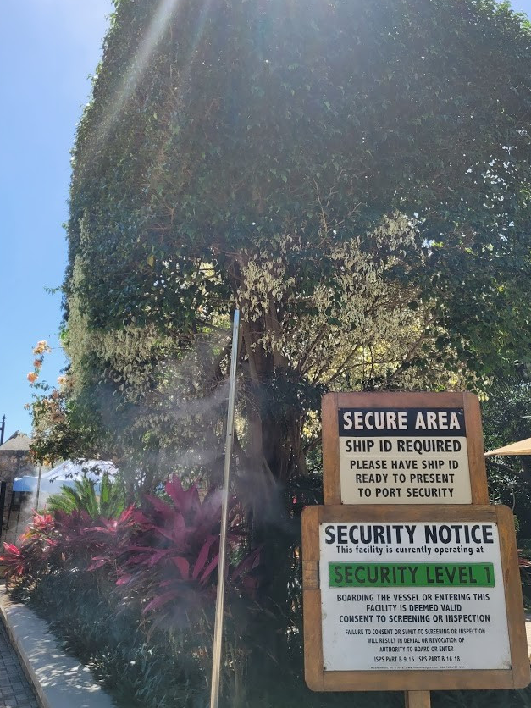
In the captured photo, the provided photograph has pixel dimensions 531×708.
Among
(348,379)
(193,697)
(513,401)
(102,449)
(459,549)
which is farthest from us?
(513,401)

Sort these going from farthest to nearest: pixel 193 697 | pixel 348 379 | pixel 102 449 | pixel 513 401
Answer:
pixel 513 401, pixel 102 449, pixel 348 379, pixel 193 697

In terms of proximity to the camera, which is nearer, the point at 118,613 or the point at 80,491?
the point at 118,613

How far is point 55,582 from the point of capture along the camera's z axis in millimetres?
9349

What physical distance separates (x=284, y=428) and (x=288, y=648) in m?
2.37

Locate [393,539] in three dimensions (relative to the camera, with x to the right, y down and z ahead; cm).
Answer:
(61, 89, 278)

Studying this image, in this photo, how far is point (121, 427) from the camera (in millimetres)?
7543

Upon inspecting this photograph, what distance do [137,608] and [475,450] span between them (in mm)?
4516

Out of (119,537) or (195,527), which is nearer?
(195,527)

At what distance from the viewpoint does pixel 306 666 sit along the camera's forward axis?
2.63 metres

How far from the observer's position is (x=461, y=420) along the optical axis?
2954 millimetres

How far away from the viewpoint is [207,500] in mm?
5458

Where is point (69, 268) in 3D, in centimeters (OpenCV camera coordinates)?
(-275, -120, 816)

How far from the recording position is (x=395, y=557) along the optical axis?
2763 mm

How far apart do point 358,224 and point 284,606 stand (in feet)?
11.4

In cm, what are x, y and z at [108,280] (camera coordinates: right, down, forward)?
(-166, -77, 615)

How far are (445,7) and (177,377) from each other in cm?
523

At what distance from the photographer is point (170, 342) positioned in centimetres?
717

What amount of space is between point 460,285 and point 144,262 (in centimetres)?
318

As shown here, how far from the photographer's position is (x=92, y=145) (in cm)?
722

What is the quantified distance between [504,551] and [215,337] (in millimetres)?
5247

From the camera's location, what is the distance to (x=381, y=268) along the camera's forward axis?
6.02m

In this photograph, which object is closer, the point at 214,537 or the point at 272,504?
the point at 214,537
